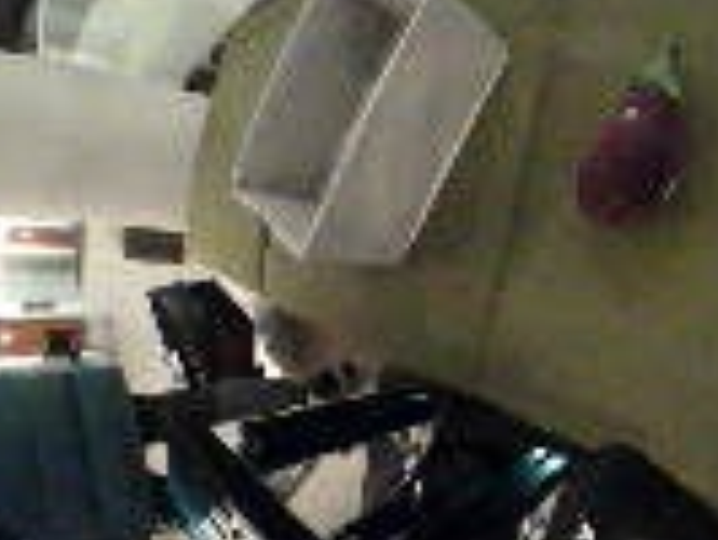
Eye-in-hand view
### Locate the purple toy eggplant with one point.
column 634, row 148

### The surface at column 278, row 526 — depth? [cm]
36.1cm

